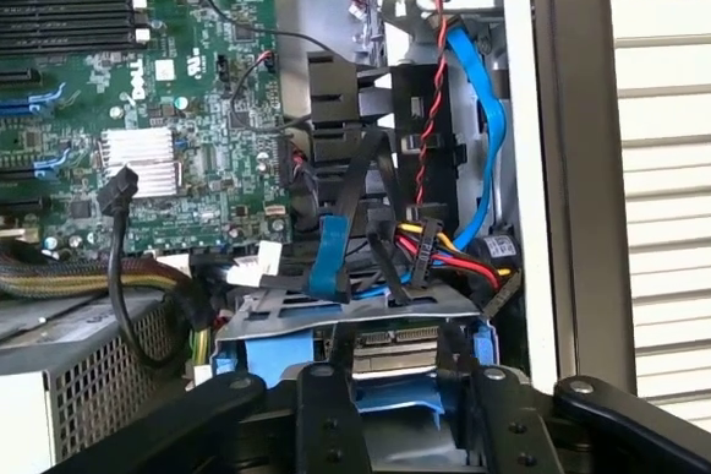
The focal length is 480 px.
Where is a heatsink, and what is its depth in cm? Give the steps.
Pixel: (146, 151)
Edge pixels: (105, 165), (176, 161)
Apparent span = sqrt((176 - 105)^2 + (165 - 161)^2) = 71 px
Actual span ≈ 4.5 cm
Depth = focal length * actual span / apparent span = 480 * 4.5 / 71 = 30.4 cm
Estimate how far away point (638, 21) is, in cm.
37.2
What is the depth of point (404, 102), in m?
0.251
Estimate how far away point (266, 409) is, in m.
0.098
